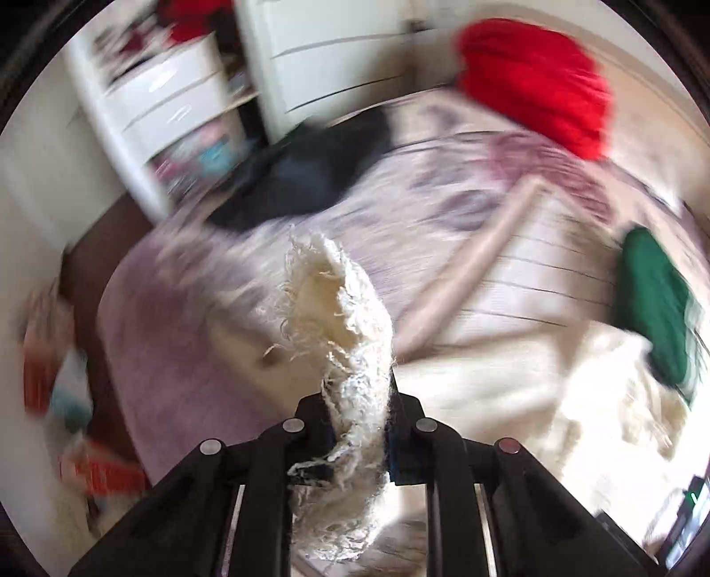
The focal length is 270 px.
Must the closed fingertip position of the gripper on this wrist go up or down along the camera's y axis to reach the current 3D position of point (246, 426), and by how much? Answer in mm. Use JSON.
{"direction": "down", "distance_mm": 115}

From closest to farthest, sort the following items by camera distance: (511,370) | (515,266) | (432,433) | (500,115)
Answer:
1. (432,433)
2. (511,370)
3. (515,266)
4. (500,115)

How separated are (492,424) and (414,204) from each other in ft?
1.22

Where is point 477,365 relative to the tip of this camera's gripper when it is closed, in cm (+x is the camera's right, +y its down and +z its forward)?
(14.7, 4.2, 16.7)

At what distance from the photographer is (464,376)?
0.29m

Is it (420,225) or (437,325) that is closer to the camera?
(437,325)

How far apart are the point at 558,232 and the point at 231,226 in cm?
62.3

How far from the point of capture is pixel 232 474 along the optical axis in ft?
0.20

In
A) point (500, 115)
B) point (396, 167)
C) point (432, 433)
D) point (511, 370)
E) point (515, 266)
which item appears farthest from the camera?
point (500, 115)

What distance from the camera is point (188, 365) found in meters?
0.32

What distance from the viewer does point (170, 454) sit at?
259 millimetres

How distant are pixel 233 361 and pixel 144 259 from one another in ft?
1.14

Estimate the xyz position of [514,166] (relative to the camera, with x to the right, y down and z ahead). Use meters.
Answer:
(0.388, -0.333, 0.524)

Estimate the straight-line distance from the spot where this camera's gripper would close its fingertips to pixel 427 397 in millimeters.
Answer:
183

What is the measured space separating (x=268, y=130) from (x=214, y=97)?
1.045 ft

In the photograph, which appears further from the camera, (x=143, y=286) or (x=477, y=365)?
(x=143, y=286)

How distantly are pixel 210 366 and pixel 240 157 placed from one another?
114.8 centimetres

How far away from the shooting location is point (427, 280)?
1.218 ft

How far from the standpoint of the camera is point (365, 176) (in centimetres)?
50.4

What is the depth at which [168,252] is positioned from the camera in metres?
0.44

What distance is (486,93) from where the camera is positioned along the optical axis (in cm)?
67.5

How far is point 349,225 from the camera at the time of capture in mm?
435

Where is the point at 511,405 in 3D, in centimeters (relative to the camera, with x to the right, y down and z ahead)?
(17.9, 12.0, 25.8)

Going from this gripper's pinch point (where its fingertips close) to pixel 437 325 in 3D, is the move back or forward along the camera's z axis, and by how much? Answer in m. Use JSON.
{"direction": "forward", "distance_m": 0.207}

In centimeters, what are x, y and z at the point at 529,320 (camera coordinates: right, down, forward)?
(24.6, 2.7, 32.9)

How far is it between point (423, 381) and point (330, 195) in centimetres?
34.1

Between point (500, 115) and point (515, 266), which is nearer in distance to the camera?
point (515, 266)
